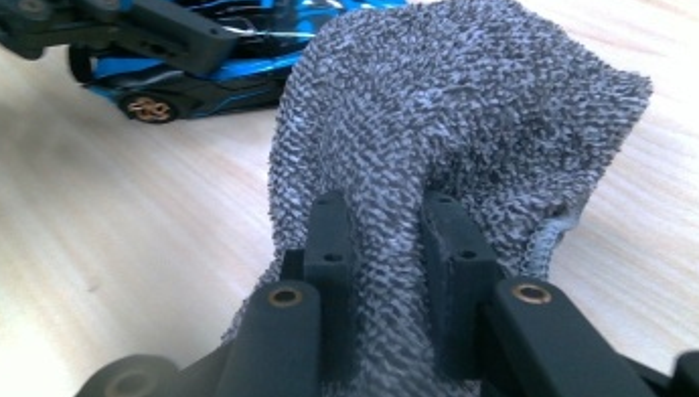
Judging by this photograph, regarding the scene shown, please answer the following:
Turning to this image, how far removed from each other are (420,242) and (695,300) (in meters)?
0.12

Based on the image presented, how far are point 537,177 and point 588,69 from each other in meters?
0.03

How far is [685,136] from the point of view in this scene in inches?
6.80

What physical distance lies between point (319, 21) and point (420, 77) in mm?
113

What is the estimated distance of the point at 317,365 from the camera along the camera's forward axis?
2.00 inches

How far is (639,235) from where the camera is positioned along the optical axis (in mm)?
157

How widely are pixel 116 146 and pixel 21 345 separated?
3.53 inches

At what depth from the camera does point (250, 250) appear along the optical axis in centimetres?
17.1

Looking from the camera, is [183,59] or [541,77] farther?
[183,59]

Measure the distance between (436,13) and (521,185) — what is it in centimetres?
4.5

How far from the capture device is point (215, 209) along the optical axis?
0.592 ft

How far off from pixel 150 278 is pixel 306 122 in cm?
10.7

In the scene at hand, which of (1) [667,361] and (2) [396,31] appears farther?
(1) [667,361]

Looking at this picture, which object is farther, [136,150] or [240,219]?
[136,150]

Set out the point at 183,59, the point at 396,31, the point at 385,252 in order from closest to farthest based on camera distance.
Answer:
1. the point at 385,252
2. the point at 396,31
3. the point at 183,59

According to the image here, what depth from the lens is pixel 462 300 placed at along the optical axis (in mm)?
65

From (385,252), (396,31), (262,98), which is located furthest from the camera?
(262,98)

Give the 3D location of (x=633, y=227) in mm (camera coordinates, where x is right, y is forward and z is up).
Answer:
(102, 159, -11)

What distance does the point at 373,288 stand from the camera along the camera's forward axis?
7.5 cm

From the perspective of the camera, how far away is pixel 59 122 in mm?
212

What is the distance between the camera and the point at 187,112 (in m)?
0.20

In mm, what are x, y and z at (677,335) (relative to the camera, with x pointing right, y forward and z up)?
(105, 142, -44)

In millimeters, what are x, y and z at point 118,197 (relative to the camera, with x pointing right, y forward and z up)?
(-100, 189, 0)
